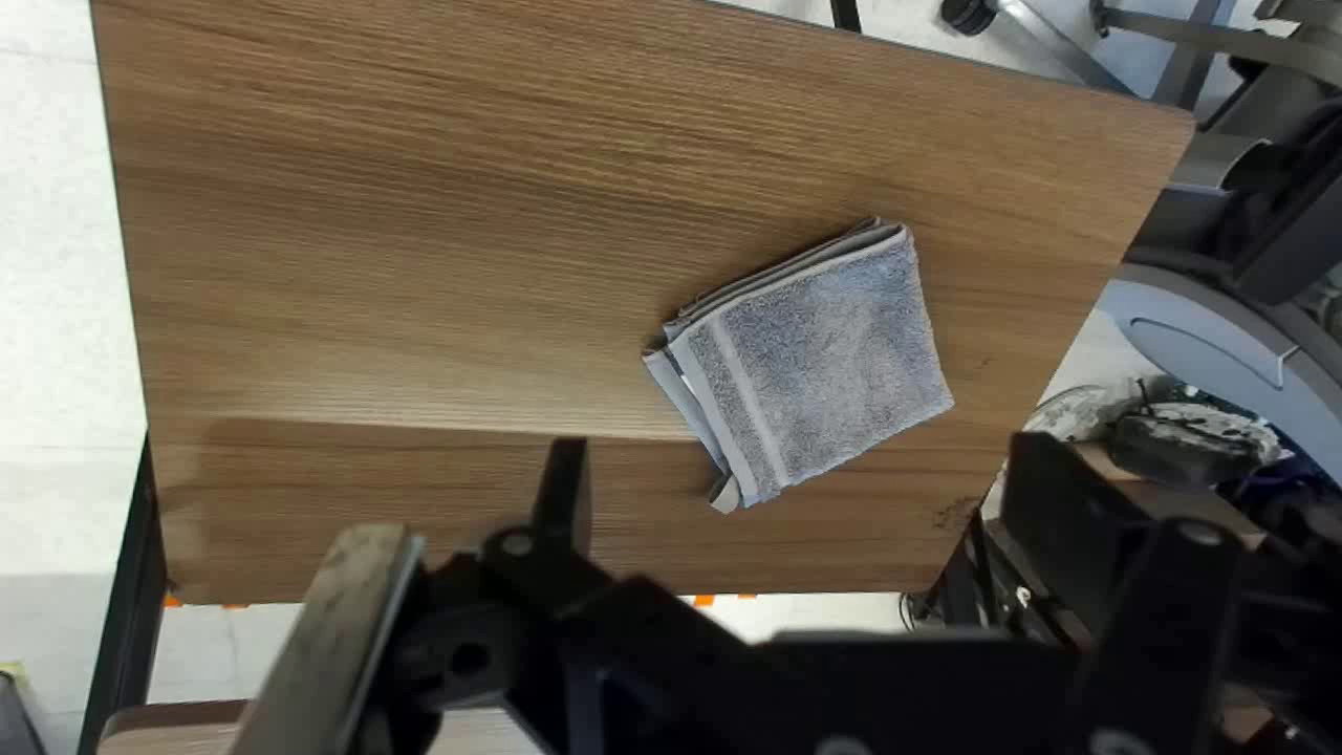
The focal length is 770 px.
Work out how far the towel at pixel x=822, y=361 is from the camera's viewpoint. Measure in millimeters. 520
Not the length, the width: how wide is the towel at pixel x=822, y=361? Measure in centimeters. 17.7
